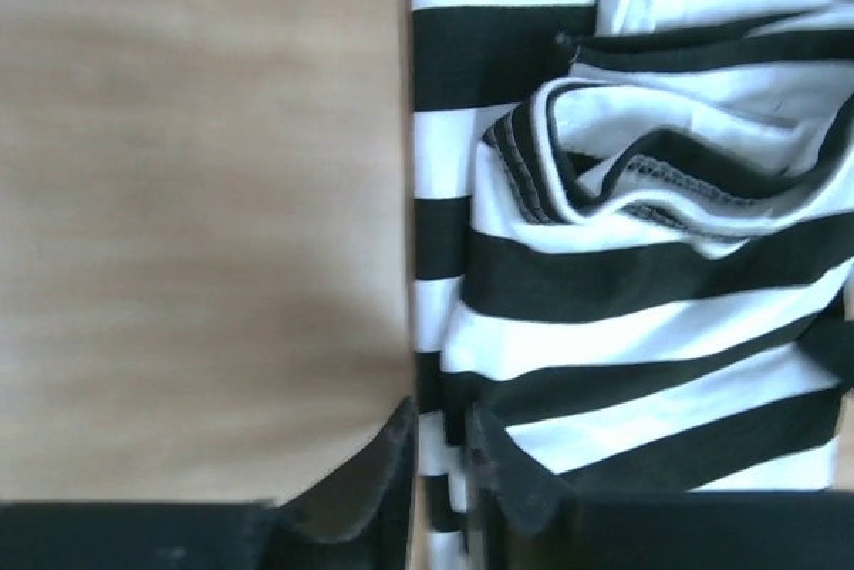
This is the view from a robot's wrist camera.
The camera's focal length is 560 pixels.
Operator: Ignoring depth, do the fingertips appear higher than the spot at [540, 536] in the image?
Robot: Yes.
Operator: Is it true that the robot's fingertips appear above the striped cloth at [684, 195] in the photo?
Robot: No.
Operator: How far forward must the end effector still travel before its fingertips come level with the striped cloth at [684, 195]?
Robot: 4 centimetres.
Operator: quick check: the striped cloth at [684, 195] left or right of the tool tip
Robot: Right, as far as I can tell.
